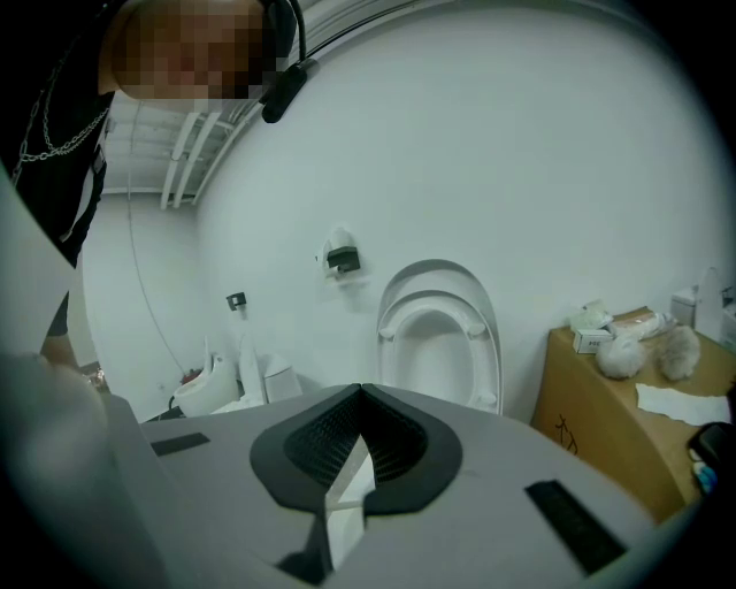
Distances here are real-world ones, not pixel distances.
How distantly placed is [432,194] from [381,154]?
283 millimetres

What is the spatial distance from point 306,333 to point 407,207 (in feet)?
2.718

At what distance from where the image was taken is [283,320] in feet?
3.454

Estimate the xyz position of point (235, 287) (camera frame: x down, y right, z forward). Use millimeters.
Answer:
(-64, -1133, 1299)

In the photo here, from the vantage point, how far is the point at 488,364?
349 millimetres

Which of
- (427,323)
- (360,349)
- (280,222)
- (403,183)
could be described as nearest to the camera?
(427,323)

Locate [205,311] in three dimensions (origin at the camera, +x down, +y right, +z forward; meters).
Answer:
(0.220, -2.130, 1.818)

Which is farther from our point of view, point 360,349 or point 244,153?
point 244,153

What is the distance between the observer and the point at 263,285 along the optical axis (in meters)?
1.089

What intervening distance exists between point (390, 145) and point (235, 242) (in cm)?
133.3

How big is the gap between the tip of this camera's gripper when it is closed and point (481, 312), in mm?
394

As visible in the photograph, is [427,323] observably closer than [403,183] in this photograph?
Yes

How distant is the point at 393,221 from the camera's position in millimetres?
641

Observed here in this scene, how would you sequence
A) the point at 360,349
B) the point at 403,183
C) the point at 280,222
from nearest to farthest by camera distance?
1. the point at 403,183
2. the point at 360,349
3. the point at 280,222

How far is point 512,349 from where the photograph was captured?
0.521 meters

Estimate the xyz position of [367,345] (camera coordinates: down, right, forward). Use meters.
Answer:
(0.240, 0.002, 0.799)

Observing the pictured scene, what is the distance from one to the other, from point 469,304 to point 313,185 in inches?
33.89

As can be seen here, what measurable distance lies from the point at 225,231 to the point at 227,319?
86.6 cm

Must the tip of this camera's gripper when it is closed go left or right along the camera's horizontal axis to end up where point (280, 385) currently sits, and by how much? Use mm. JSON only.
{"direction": "left", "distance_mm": 420}

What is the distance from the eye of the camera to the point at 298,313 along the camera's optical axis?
3.188 feet

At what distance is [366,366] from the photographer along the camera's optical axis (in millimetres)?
821

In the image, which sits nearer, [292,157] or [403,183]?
[403,183]

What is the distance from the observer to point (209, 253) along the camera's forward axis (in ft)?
4.963

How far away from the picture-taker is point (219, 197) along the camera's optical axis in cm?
128.0

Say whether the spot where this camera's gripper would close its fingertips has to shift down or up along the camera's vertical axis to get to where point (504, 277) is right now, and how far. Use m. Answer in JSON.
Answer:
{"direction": "up", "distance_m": 0.110}

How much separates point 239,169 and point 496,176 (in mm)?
1720

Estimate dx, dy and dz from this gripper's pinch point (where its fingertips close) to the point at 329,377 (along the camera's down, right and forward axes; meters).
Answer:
(0.434, -0.211, 0.847)
